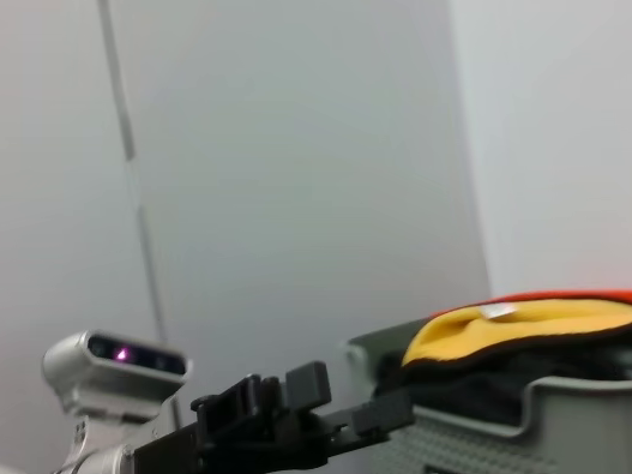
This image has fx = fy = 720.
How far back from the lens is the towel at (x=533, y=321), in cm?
approx. 55.3 centimeters

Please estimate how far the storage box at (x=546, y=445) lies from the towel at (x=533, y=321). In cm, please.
approx. 13.7 centimeters

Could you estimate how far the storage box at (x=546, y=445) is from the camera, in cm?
approx. 43.3 centimeters

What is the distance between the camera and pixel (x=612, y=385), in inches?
approx. 15.5 inches

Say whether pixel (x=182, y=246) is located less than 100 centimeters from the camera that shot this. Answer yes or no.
yes

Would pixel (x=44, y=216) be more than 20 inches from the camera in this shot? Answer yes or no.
yes

